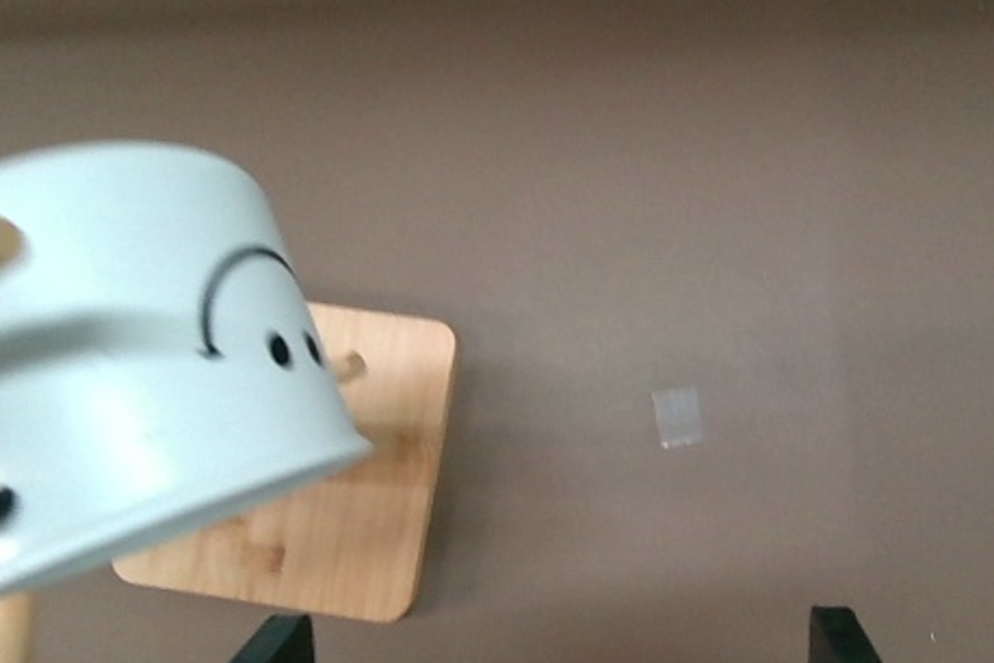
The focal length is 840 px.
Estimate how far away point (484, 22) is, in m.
0.500
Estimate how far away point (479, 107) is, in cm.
49.1
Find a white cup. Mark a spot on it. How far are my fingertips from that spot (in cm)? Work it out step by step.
Where the fingertips would meet: pixel (567, 630), depth ~ 16.4 cm
White cup: pixel (133, 378), depth ~ 17.9 cm
Forward = object depth - fingertip depth = 17.9 - 16.4 = 1.5 cm
Right of the fingertips ~ -9.4 cm
Down from the fingertips ~ -4.8 cm
Straight-line distance = sqrt(forward**2 + right**2 + down**2) = sqrt(1.5**2 + (-9.4)**2 + (-4.8)**2) = 10.7 cm
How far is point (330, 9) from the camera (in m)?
0.503
